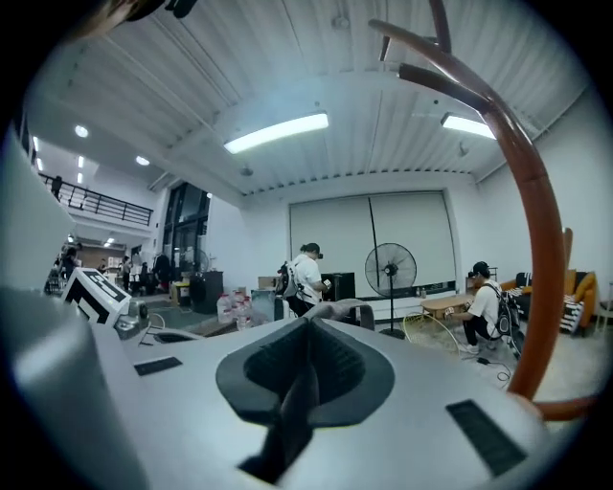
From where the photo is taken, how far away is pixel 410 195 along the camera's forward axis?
3.219 m

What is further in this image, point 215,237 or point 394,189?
point 215,237

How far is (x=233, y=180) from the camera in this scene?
10.316 feet

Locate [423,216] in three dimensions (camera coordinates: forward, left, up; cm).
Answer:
(310.5, -295.9, 72.9)

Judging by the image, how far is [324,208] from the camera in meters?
3.744

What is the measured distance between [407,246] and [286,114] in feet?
12.005

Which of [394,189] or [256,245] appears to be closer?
[394,189]

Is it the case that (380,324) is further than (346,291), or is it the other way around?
(380,324)

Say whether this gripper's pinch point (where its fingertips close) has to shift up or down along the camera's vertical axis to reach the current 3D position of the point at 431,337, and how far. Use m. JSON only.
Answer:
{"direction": "down", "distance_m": 1.588}

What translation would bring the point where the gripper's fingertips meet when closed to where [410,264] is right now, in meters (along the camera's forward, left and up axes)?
(1.940, -1.653, -0.258)

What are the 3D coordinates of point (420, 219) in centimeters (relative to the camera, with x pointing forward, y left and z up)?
(312.0, -286.7, 65.2)

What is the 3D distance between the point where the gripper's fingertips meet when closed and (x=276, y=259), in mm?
3767

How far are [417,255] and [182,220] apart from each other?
28.902 ft

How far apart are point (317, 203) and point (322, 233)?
81.9 cm

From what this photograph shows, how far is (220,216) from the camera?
169.04 inches

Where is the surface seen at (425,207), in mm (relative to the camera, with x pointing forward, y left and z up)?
(3100, -3052, 988)

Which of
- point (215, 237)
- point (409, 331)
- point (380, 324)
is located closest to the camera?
point (409, 331)

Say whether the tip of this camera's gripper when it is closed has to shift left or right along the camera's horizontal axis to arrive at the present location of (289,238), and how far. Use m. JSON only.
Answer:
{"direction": "left", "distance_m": 0.476}

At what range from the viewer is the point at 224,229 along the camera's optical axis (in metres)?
4.225

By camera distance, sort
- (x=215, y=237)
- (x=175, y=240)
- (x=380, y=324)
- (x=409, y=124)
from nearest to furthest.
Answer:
(x=409, y=124)
(x=380, y=324)
(x=215, y=237)
(x=175, y=240)

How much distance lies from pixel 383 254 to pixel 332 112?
2422mm

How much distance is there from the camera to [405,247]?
3.179 m

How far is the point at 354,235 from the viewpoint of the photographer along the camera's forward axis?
11.503 ft

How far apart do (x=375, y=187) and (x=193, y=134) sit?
3.764 m

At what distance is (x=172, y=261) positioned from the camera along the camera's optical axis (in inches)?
205.57

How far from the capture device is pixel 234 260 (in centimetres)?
405.9

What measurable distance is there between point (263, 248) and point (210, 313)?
7.422 feet
